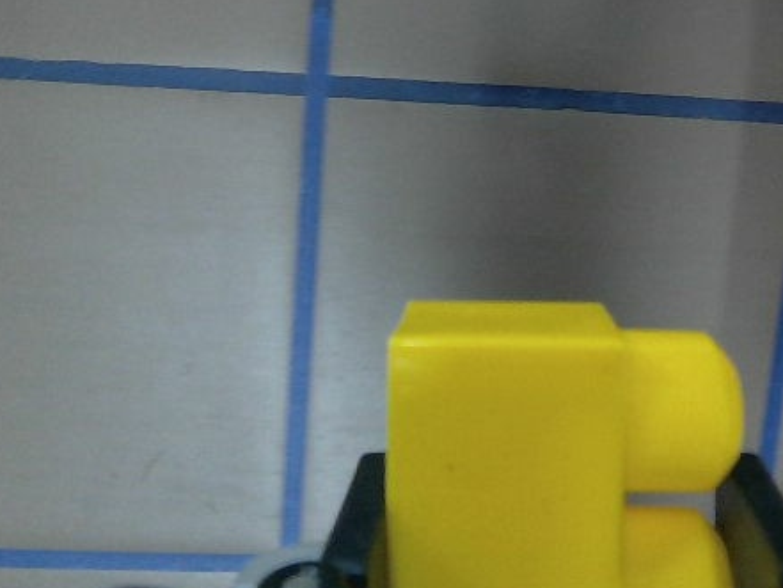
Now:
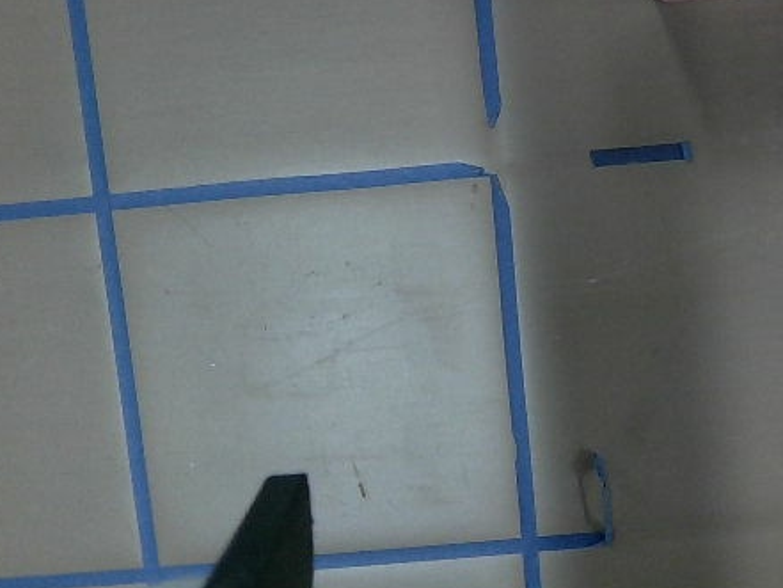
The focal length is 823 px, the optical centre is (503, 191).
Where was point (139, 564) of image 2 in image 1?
out of view
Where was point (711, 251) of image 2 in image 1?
out of view
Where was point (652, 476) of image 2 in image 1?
out of view
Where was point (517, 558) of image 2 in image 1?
out of view
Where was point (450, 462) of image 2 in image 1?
out of view
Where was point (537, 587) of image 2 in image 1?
out of view
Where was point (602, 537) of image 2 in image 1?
out of view
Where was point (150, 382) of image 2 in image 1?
out of view
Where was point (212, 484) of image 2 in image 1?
out of view
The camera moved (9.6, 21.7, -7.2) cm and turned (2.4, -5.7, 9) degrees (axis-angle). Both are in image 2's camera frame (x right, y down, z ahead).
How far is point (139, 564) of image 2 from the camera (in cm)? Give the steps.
Match in image 1: out of view, so can't triangulate
Depth by eye ~ 52.3 cm
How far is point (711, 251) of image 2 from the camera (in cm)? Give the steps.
Match in image 1: out of view, so can't triangulate
Depth by eye ~ 50.0 cm
